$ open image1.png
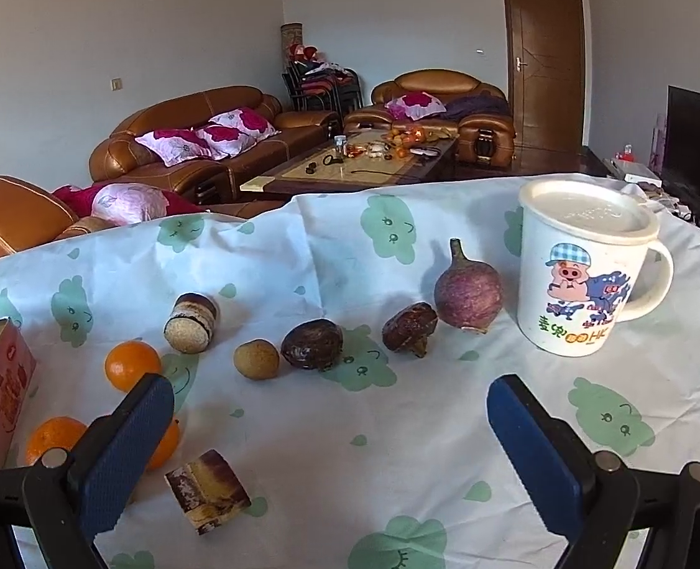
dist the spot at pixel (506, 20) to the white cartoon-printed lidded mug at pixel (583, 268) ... 4260 mm
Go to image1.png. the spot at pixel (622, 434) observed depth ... 165 mm
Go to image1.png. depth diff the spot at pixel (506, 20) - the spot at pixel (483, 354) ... 2820 mm
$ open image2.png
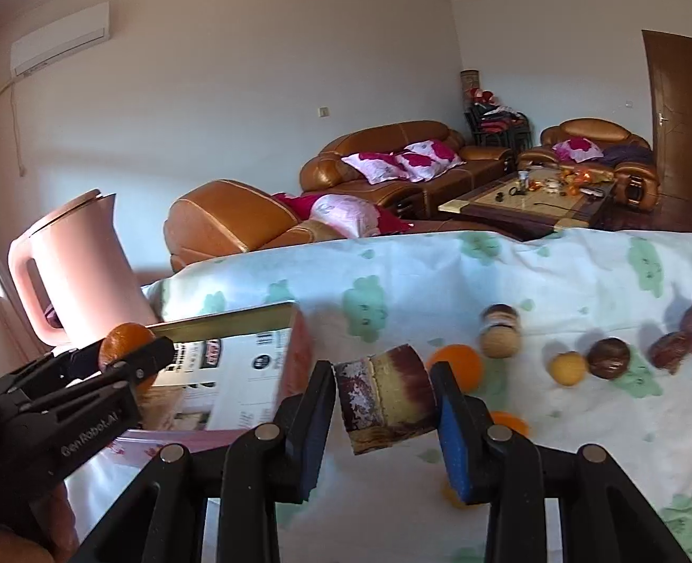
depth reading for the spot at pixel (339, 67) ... 2574 mm
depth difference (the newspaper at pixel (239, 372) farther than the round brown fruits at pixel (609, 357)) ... 116 mm
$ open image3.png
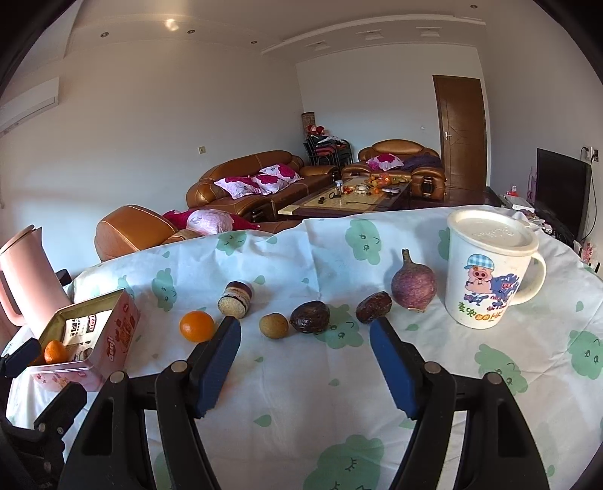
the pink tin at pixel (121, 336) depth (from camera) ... 211 mm
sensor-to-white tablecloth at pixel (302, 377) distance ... 175 mm
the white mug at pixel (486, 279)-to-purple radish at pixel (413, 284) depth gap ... 55 mm
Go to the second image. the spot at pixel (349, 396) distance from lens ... 98 mm
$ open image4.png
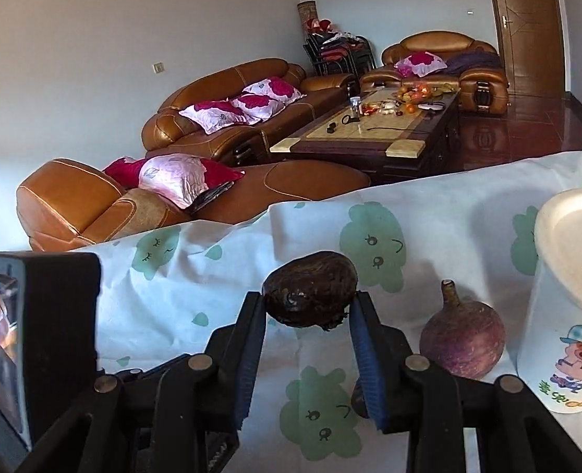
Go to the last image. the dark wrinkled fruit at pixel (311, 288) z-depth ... 122 mm
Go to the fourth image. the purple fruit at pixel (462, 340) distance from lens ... 137 mm
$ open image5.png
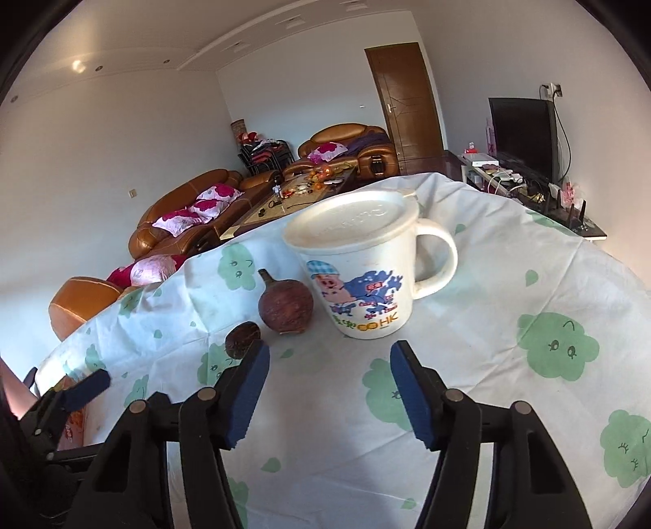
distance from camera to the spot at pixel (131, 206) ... 2031 mm
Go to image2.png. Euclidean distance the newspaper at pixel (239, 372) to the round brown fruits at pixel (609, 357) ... 314 mm
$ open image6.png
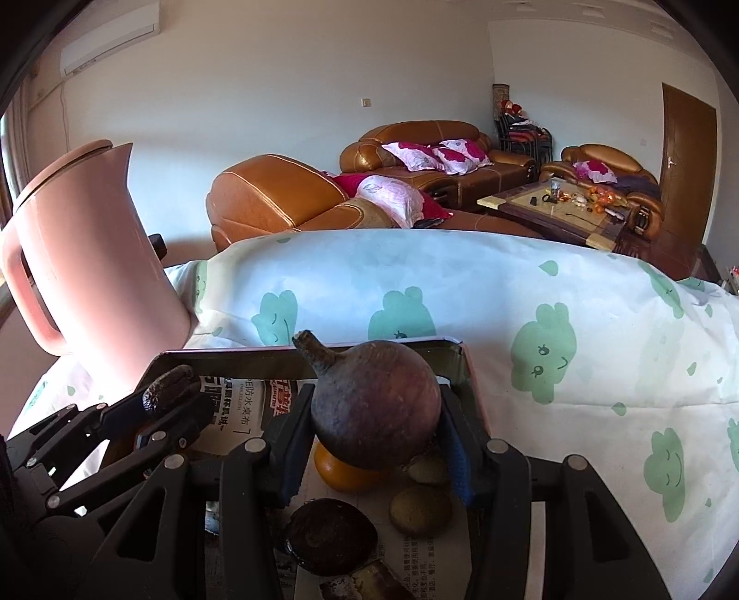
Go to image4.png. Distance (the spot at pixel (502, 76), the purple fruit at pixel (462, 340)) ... 3199 mm
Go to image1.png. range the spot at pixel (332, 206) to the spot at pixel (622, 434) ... 273 mm
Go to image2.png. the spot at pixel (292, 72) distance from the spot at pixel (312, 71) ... 209 mm
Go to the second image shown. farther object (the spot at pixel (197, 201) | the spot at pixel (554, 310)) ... the spot at pixel (197, 201)
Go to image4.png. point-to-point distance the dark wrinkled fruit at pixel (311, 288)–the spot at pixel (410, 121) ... 1604 mm
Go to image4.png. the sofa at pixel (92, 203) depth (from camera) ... 1028 mm
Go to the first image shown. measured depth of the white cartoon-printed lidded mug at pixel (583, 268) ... 187 mm
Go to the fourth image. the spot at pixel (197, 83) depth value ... 2507 mm
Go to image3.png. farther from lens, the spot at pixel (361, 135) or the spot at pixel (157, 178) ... the spot at pixel (361, 135)
